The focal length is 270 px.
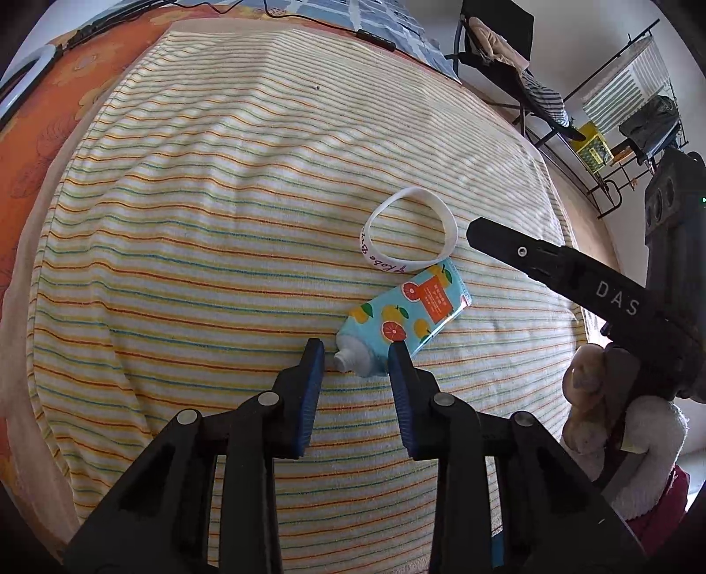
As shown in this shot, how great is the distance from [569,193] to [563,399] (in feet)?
6.82

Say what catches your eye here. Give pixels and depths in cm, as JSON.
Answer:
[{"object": "striped towel", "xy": [221, 199], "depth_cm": 12.3}, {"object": "fruit-print tube", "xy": [404, 316], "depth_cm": 13.8}, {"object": "white wristband", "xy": [408, 234], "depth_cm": 16.8}]

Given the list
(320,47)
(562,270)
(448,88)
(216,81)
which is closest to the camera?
(562,270)

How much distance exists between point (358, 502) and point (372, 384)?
6.6 centimetres

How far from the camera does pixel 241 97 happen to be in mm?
147

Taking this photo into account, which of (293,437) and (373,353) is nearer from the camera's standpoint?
(293,437)

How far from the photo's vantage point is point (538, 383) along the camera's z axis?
18.6 centimetres

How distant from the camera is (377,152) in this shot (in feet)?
0.60

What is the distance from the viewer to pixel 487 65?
657 mm

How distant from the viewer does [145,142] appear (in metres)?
0.11

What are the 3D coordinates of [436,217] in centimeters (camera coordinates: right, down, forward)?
(5.9, -4.4, 18.5)

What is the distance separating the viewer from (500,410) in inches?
6.22

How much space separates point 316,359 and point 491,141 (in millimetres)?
338

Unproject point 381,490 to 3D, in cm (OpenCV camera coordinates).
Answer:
(1.5, 11.1, 11.1)

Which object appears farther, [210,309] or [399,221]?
[399,221]

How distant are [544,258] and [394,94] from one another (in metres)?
0.21

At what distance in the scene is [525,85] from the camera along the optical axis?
0.68m

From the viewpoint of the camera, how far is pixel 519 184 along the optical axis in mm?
280
